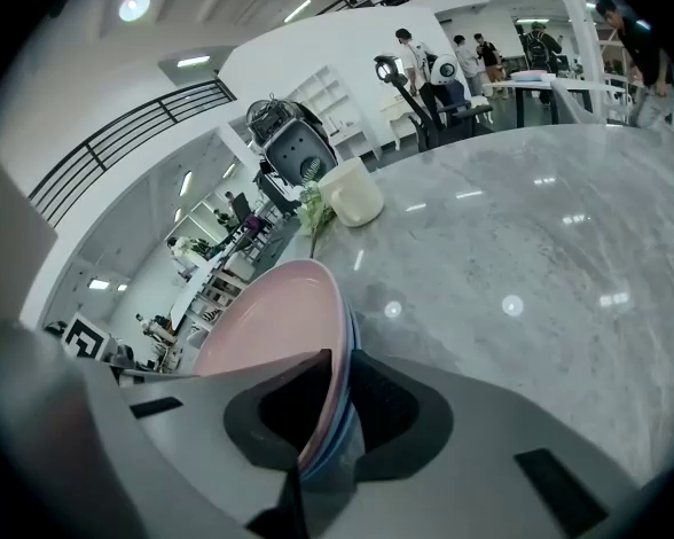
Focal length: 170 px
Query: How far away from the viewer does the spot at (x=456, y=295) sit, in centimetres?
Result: approximately 14.0 centimetres
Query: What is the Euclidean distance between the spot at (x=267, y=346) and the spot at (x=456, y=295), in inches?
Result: approximately 7.8 inches
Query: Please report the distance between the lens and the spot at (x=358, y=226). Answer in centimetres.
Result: approximately 29.7 centimetres
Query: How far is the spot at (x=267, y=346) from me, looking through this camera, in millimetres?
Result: approximately 171 millimetres
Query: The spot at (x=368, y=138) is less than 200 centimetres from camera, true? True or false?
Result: false
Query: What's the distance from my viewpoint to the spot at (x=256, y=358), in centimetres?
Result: approximately 17.2 centimetres
